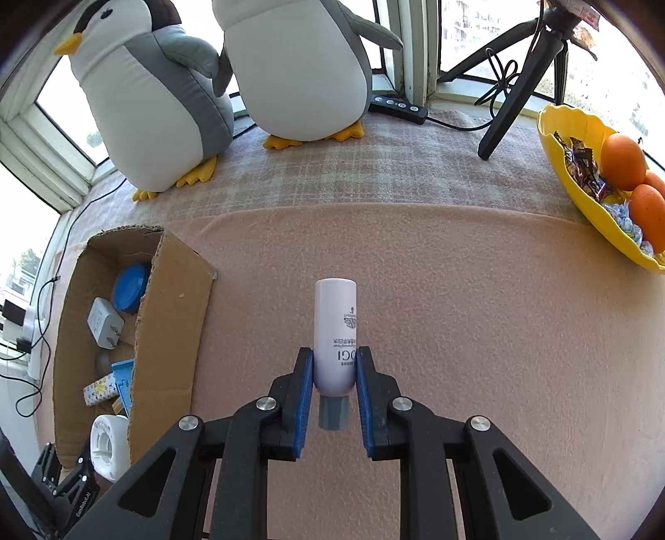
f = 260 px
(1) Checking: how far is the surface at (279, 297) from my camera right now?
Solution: Roughly 17.7 centimeters
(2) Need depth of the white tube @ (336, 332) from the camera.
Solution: Roughly 11.0 centimeters
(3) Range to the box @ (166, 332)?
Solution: Roughly 13.6 centimeters
